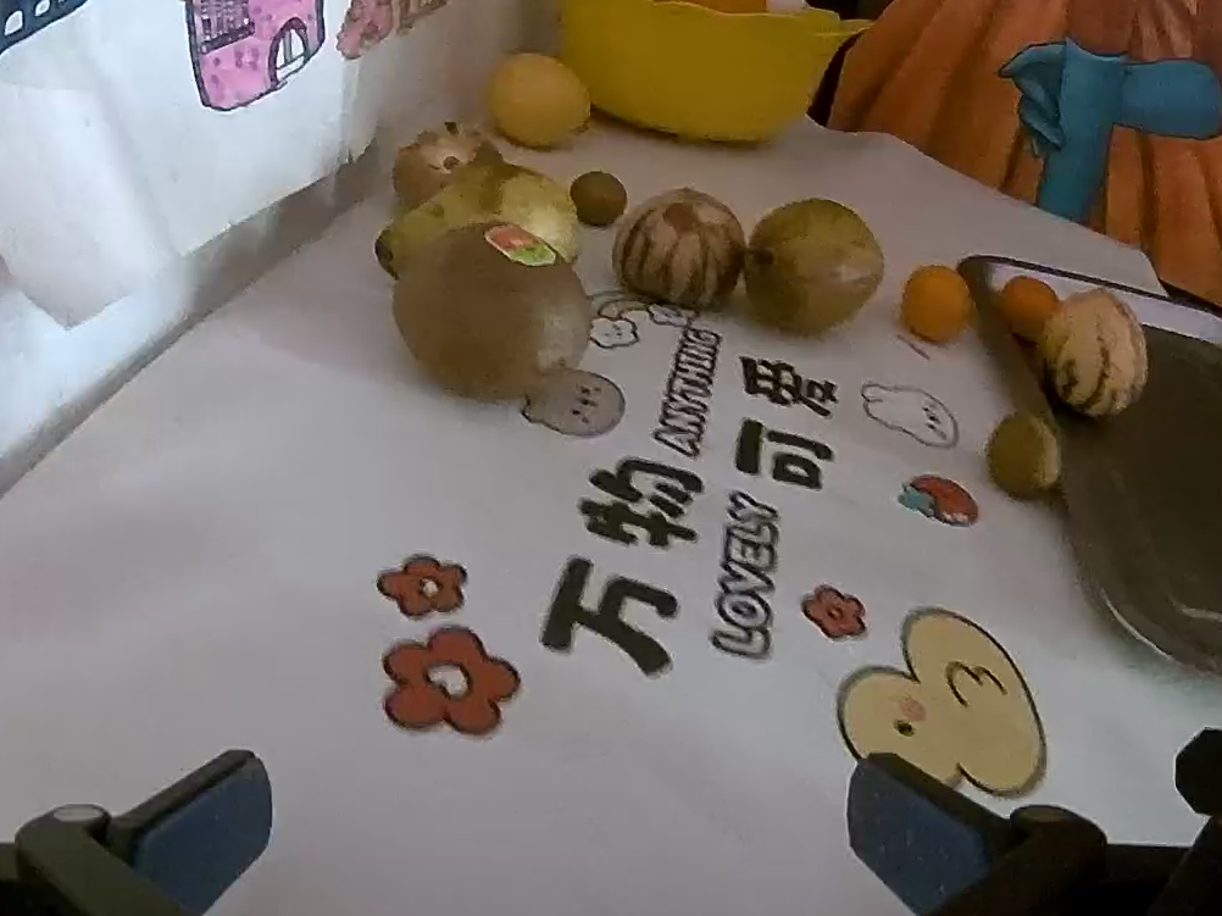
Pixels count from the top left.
The estimated width of the striped melon at (676, 248) is fifty millimetres.
The range from the camera to the metal tray is three hundred fifteen millimetres.
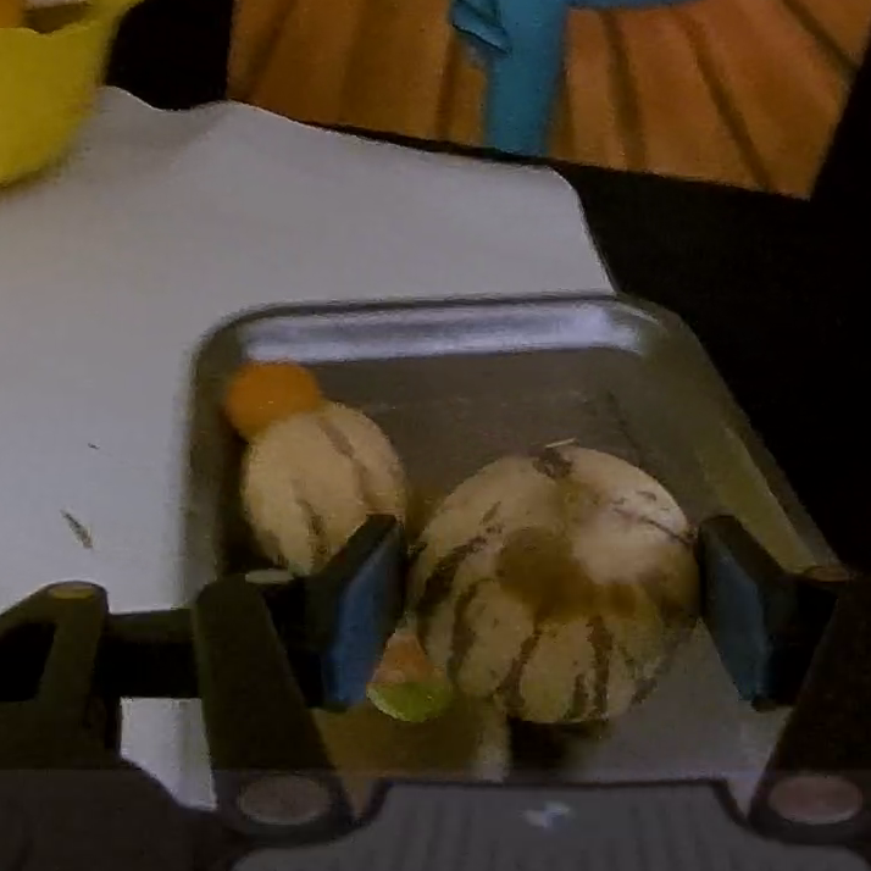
The estimated width of the striped melon-like fruit at (551, 592) is forty-six millimetres.
The range from the camera to the striped melon-like fruit at (551, 592) is one hundred thirty-six millimetres.
